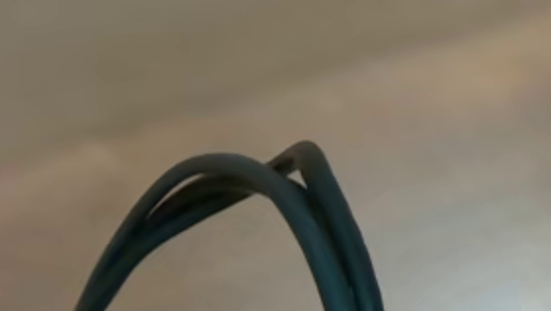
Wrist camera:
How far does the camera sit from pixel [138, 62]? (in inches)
21.0

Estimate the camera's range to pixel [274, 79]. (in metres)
0.573

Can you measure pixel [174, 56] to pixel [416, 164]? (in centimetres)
20.7

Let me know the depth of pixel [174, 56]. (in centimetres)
53.2

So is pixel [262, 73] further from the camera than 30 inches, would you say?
Nope.

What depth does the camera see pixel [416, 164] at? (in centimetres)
50.5

